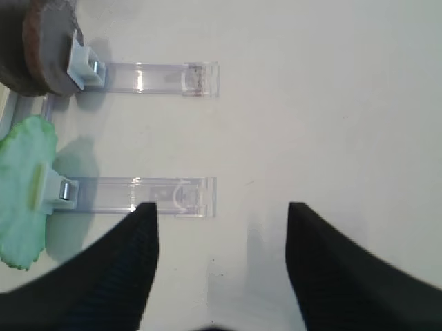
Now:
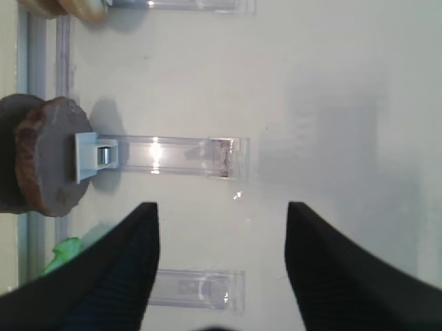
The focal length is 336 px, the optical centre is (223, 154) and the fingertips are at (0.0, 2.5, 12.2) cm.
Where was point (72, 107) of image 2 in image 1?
[74, 19]
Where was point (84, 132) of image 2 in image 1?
[79, 42]
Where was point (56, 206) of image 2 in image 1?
[48, 71]
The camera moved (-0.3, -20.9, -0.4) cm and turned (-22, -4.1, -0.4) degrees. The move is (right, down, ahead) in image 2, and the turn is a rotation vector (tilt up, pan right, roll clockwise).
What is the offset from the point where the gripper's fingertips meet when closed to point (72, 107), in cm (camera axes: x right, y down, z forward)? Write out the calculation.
In image 1: (74, 19)
Lens distortion: small
Without the rotation = (74, 19) rotated by (22, 4.1, 0.4) degrees = (67, -162)
Disparity in y = -162 - 107 = -269 px
Pixels from centre = -162 - 154 = -316 px
Depth = (focal length * move down - pixels from centre * move ahead) / disparity = (336 * (-20.9) - (-316) * (-0.4)) / (-269) = (-7022.4 - 126.4) / (-269) = -7148.8 / (-269) = 26.6 cm
Right of the camera: about -11.8 cm
Down from the camera: about -3.7 cm
Offset = (right, down, depth) - fingertips = (-11.8, -3.7, 26.6) - (0.0, 2.5, 12.2) = (-11.8, -6.2, 14.4) cm
Would the fingertips close on that exact spot? no
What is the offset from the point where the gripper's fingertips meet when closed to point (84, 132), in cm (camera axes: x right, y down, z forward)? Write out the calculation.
In image 1: (79, 42)
Lens distortion: small
Without the rotation = (79, 42) rotated by (22, 4.1, 0.4) degrees = (78, -126)
Disparity in y = -126 - 132 = -258 px
Pixels from centre = -126 - 154 = -280 px
Depth = (focal length * move down - pixels from centre * move ahead) / disparity = (336 * (-20.9) - (-280) * (-0.4)) / (-258) = (-7022.4 - 112) / (-258) = -7134.4 / (-258) = 27.7 cm
Right of the camera = (x - centre x) * depth / focal length = (84 - 223) * 27.7 / 336 = -11.5 cm
Down from the camera = (y - centre y) * depth / focal length = (132 - 154) * 27.7 / 336 = -1.8 cm
Offset = (right, down, depth) - fingertips = (-11.5, -1.8, 27.7) - (0.0, 2.5, 12.2) = (-11.5, -4.3, 15.5) cm
Would the fingertips close on that exact spot? no
